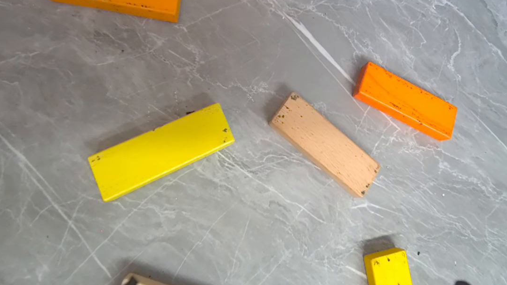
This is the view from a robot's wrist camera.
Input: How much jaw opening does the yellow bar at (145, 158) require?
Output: 1.1 in
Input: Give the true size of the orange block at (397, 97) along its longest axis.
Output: 3.6 in
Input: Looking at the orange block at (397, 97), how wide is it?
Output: 1.3 in
